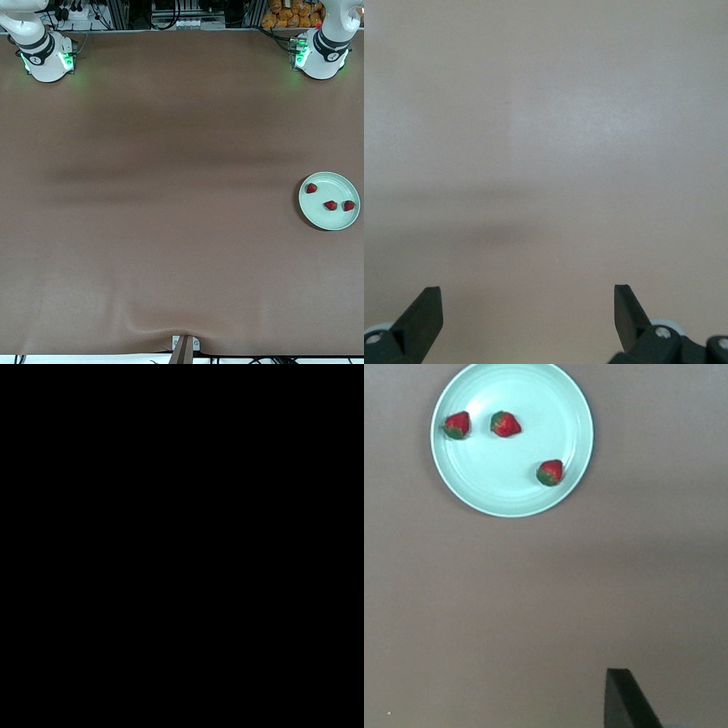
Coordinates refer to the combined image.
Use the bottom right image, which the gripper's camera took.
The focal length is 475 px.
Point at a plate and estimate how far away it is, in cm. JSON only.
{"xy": [467, 480], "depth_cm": 60.6}
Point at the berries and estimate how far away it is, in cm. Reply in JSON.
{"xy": [457, 424], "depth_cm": 57.0}
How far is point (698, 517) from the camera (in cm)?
62.7
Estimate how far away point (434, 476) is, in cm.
61.4
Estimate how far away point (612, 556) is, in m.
0.64
